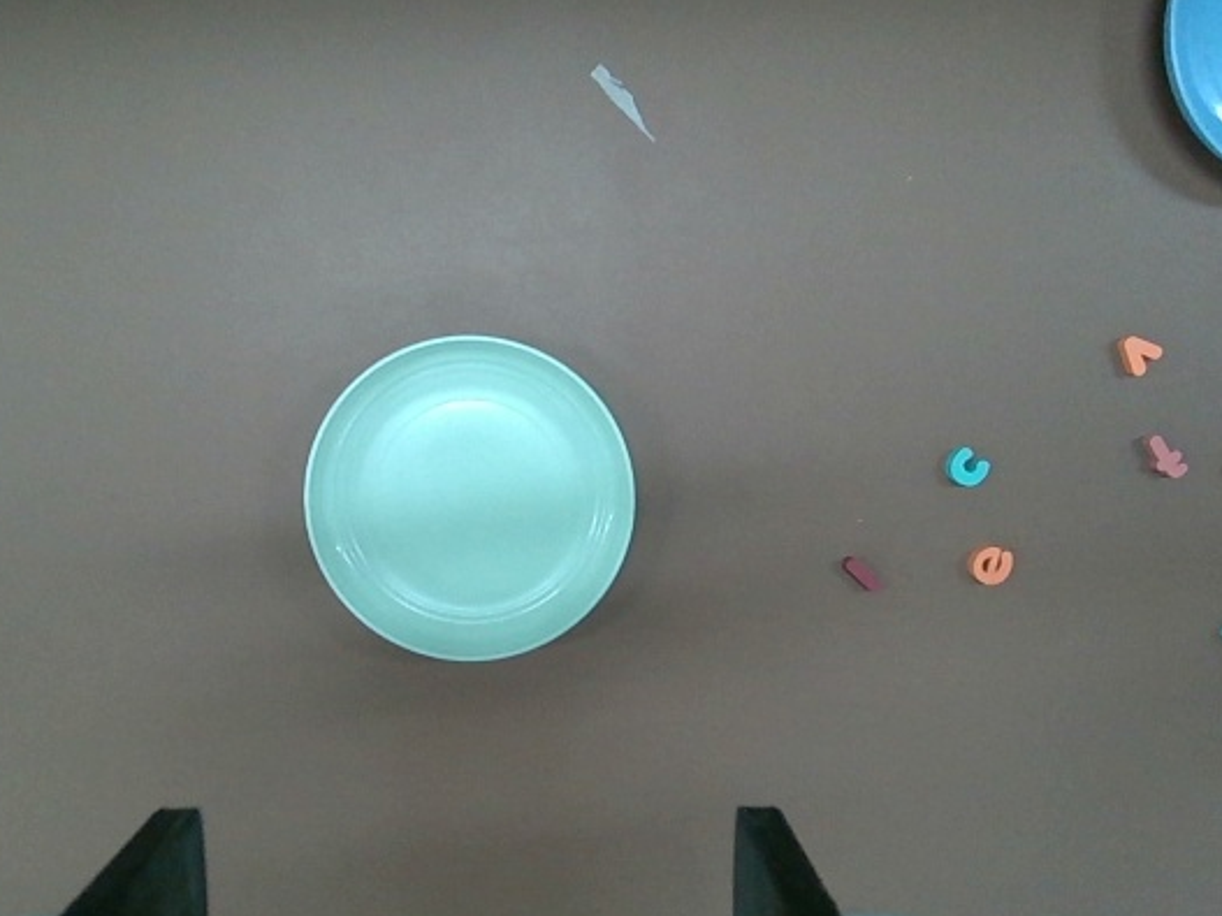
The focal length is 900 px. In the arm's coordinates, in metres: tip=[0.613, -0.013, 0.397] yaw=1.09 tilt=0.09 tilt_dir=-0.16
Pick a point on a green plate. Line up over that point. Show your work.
Green plate: pixel (469, 499)
Where the gripper would land: (494, 478)
Error right in the picture ~ -0.016 m
Error up in the picture ~ -0.013 m
Picture right, in the arm's axes = (cos(yaw), sin(yaw)) = (cos(1.09), sin(1.09)) = (0.462, 0.887)
Picture up, in the arm's axes = (-sin(yaw), cos(yaw)) = (-0.887, 0.462)
Move = error right * picture right + error up * picture up = -0.016 * (0.462, 0.887) + (-0.013) * (-0.887, 0.462) = (0.004, -0.020) m
Goal = tip + move = (0.613, -0.013) + (0.004, -0.020) = (0.617, -0.033) m
Length of the move = sqrt(0.004**2 + (-0.020)**2) = 0.02040 m
Lined up already (within 0.02 m)? 0.02040 >= 0.02, so no
